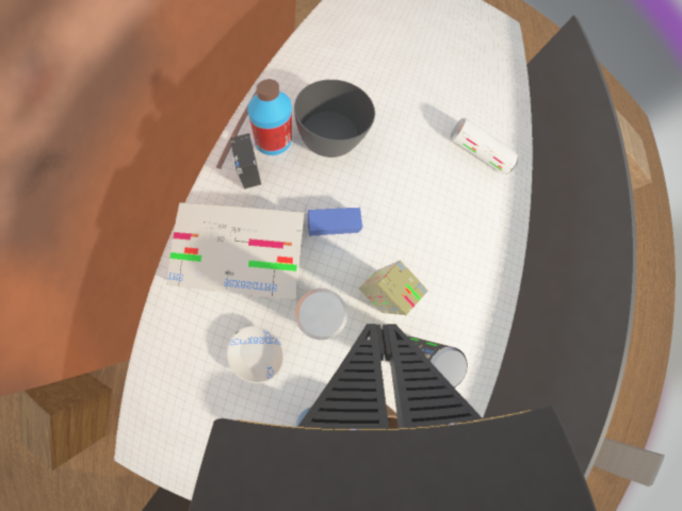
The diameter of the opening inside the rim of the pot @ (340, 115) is 5 inches.
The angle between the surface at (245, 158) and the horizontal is 0°.
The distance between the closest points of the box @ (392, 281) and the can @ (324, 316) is 2 inches.
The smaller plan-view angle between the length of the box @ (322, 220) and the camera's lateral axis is 6°.
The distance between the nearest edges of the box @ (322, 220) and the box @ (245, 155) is 4 inches.
